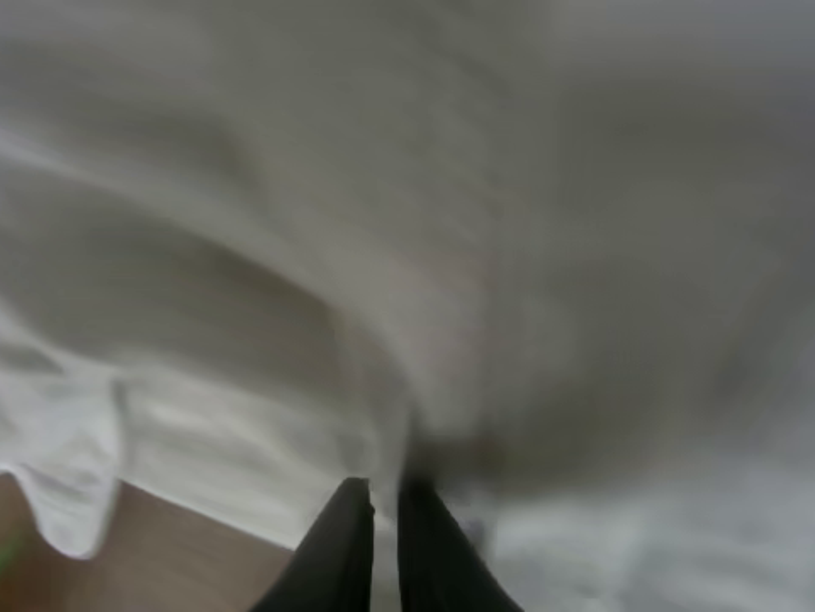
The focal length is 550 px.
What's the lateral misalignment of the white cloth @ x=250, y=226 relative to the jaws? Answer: 22 millimetres left
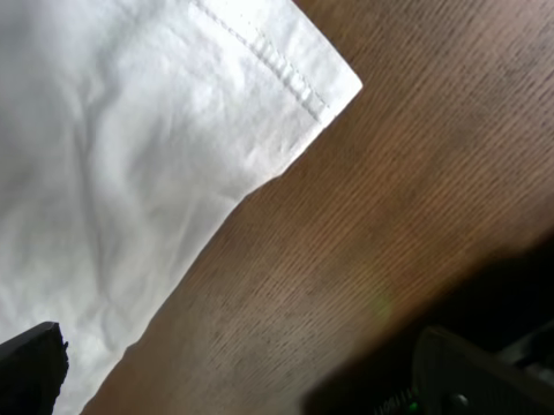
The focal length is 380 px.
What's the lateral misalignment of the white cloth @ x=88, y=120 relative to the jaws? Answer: 61 millimetres left
